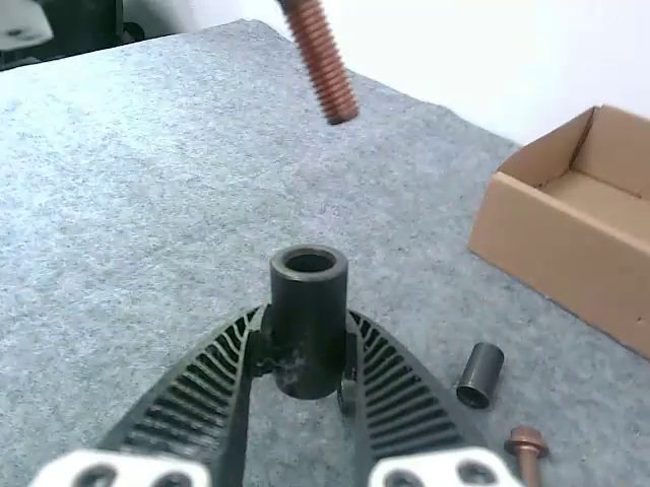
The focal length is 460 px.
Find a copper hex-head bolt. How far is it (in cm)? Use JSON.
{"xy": [524, 443], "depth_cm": 22.5}
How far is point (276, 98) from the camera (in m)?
0.52
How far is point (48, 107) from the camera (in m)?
0.47
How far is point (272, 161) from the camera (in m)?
0.42
